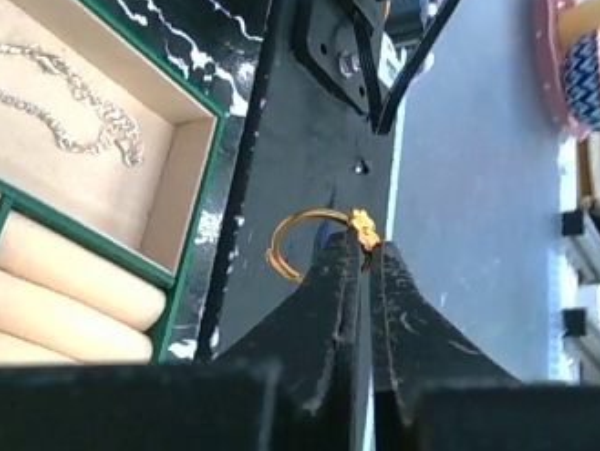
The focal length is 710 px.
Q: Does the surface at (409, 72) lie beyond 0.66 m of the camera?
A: no
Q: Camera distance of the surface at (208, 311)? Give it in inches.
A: approx. 11.1 in
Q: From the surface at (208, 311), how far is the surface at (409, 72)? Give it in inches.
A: approx. 5.6 in
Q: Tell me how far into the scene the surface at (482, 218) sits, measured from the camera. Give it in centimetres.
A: approx. 54.4 cm
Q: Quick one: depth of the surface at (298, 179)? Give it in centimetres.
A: approx. 33.8 cm
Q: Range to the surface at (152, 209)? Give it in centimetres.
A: approx. 25.6 cm
